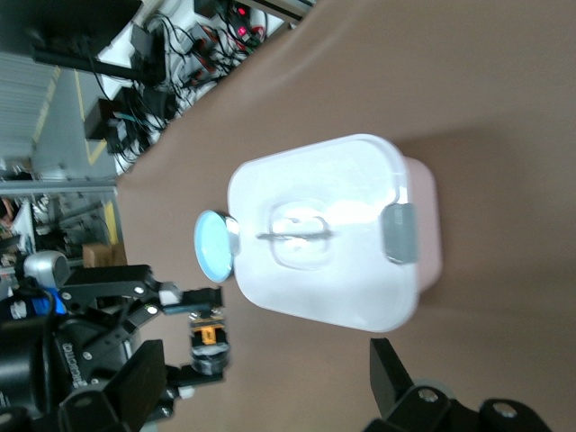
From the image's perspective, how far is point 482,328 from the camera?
466 millimetres

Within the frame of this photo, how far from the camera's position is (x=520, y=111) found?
1.364ft

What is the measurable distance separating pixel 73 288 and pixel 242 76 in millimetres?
621

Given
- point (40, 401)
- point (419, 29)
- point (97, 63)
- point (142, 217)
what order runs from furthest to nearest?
point (142, 217) > point (97, 63) > point (419, 29) > point (40, 401)

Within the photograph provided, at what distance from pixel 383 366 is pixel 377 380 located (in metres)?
0.016

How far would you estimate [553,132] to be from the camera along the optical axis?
395 millimetres

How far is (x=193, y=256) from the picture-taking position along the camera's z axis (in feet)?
3.328

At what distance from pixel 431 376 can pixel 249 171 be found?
0.419m

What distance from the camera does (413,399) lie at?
102 mm

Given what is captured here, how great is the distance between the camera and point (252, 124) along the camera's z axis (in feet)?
2.551

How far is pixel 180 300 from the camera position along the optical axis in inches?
13.09

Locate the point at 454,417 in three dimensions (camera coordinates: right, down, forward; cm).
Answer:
(4.6, 5.7, 9.8)

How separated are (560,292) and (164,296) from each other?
440 mm

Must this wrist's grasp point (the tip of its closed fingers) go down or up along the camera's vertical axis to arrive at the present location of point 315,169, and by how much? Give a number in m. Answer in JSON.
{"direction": "up", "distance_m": 0.122}

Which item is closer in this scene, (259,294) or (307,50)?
(259,294)

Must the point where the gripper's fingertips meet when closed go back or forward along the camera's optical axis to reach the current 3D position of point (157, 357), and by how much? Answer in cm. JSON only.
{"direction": "back", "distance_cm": 2.2}

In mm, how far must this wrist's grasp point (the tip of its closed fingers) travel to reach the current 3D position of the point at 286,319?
600

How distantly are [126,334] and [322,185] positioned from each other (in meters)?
0.274

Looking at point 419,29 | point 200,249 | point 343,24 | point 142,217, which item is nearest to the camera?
point 419,29

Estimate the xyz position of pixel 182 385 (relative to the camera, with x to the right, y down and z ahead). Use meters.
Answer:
(-0.104, 0.162, 0.334)

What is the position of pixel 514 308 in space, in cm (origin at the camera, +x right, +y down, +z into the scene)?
(28.4, 11.5, 43.7)

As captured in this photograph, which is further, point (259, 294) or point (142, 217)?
point (142, 217)

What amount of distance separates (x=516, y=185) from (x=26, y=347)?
537 millimetres

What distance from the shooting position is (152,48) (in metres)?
1.063

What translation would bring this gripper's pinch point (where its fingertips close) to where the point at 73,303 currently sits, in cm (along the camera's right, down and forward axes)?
(-18.5, 1.8, 14.8)

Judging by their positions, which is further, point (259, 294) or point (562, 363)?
point (259, 294)

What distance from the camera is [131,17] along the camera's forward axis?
3.081 ft
